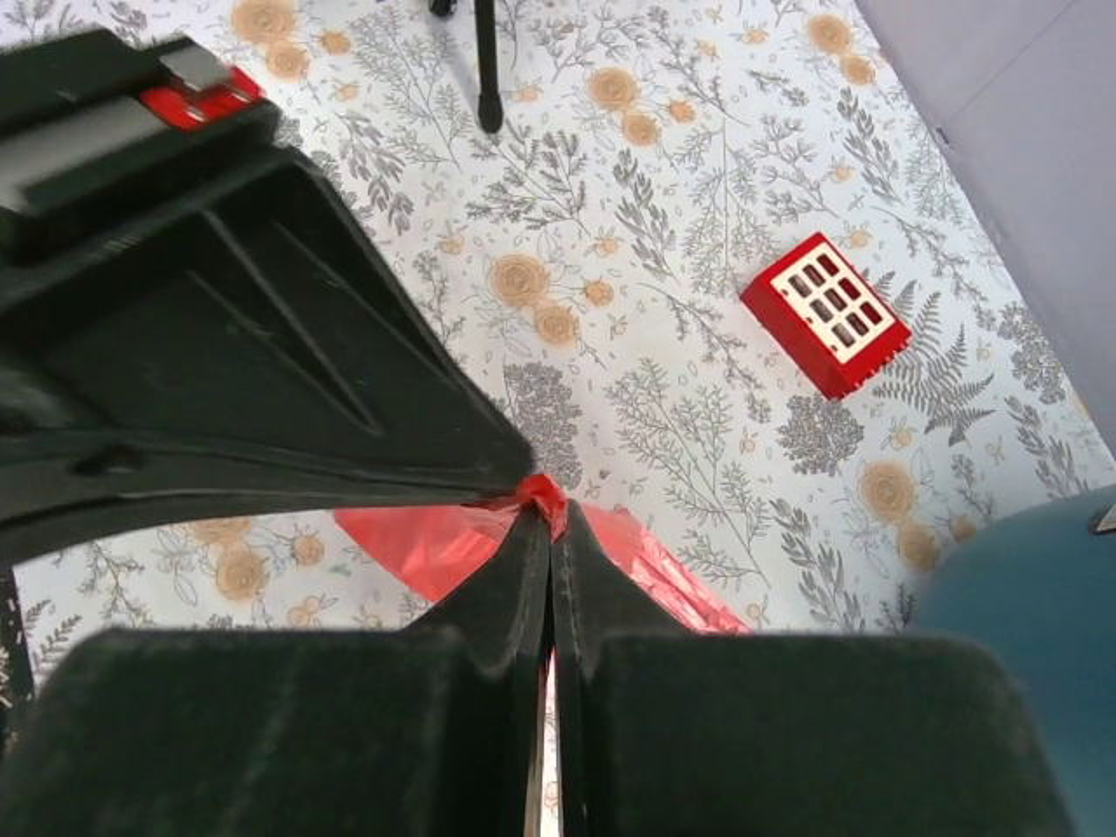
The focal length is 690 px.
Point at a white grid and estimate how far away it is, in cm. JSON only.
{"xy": [827, 288], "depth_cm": 46.1}
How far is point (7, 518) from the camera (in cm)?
10.2
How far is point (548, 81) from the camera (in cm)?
52.0
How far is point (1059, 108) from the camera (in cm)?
46.8
